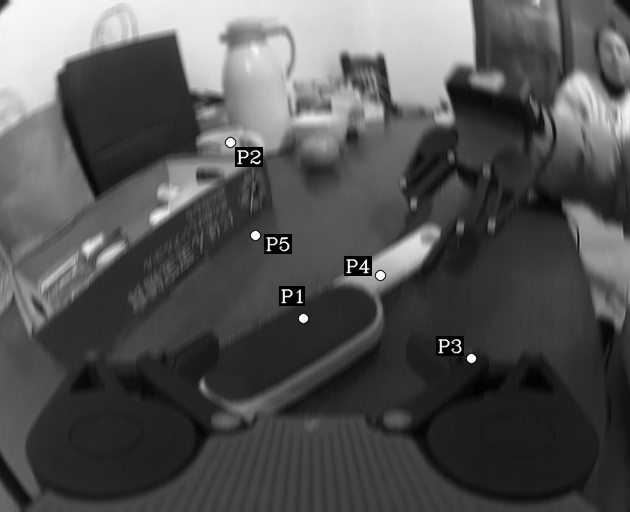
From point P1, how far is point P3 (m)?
about 0.111 meters
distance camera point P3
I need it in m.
about 0.087 meters
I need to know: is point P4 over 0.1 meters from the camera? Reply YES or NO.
YES
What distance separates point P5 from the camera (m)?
about 0.327 meters
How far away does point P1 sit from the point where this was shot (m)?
about 0.180 meters
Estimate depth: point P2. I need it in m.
about 0.485 meters
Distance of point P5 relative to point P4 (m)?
about 0.163 meters
